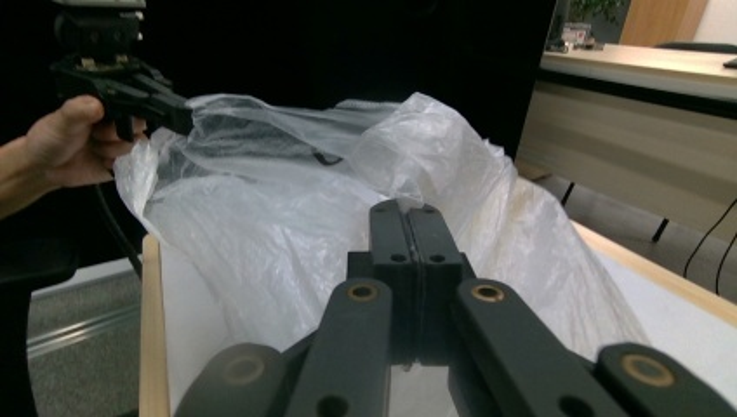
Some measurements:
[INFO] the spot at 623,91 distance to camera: 3.4 feet.
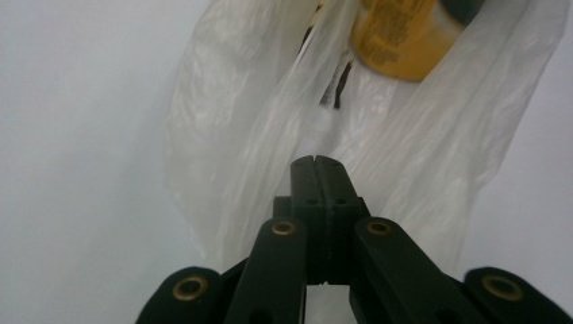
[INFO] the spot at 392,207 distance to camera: 0.4 feet.
